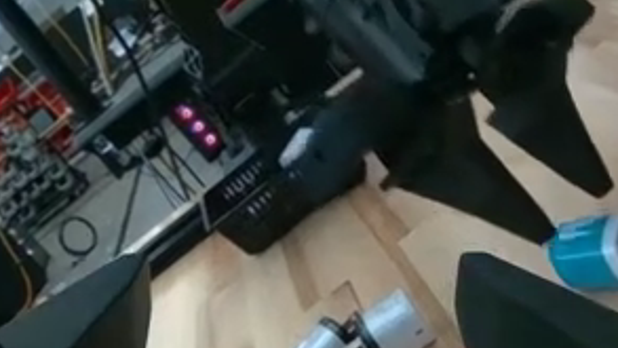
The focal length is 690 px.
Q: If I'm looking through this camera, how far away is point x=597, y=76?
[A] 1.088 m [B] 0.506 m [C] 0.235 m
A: B
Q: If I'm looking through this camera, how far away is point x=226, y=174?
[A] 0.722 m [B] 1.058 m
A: A
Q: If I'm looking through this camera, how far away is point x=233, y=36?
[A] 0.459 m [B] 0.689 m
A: B
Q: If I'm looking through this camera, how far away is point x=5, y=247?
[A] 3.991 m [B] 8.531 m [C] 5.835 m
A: A
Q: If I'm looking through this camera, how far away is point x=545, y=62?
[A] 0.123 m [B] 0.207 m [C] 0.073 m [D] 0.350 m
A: D
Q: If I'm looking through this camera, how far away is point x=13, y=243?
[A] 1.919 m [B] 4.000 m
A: B
